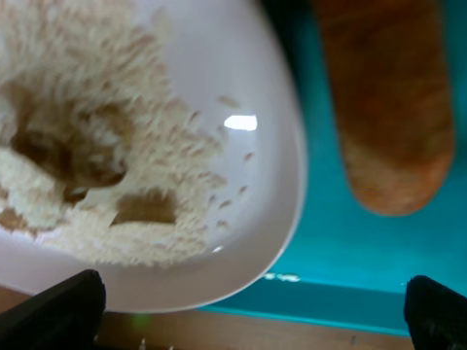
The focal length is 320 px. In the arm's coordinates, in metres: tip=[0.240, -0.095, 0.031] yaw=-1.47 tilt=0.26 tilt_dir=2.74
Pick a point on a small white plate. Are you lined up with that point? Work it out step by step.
Small white plate: pixel (223, 59)
Going straight down, the gripper lands at: (264, 214)
Gap right in the picture ≈ -0.012 m
Gap up in the picture ≈ 0.057 m
Picture right, in the arm's axes = (cos(yaw), sin(yaw)) = (cos(-1.47), sin(-1.47)) = (0.101, -0.995)
Picture up, in the arm's axes = (-sin(yaw), cos(yaw)) = (0.995, 0.101)
Move = gap right · picture right + gap up · picture up = -0.012 · (0.101, -0.995) + 0.057 · (0.995, 0.101) = (0.056, 0.018) m
Goal = tip + move = (0.240, -0.095) + (0.056, 0.018) = (0.296, -0.077) m
Length of the move = √(0.056² + 0.018²) = 0.059 m
Lined up (within 0.02 m)? 0.059 ≥ 0.02, so no
